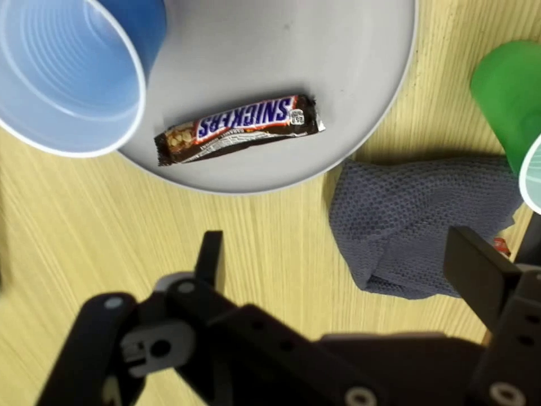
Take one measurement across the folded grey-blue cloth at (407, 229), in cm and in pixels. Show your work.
Real size ≈ 17.6 cm
Endpoints: (332, 232), (511, 225)
Size in pixels = √((511 - 332)² + (232 - 225)²) = 179 px
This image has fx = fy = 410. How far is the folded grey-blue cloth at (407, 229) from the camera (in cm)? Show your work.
Depth = focal length · real size / size in pixels = 410 · 17.6 / 179 = 40.3 cm
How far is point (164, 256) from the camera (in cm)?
45.4
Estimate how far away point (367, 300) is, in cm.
49.8
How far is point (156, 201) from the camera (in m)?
0.406
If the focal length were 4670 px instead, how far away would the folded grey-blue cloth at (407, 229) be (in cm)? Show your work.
Depth = focal length · real size / size in pixels = 4670 · 17.6 / 179 = 459.2 cm
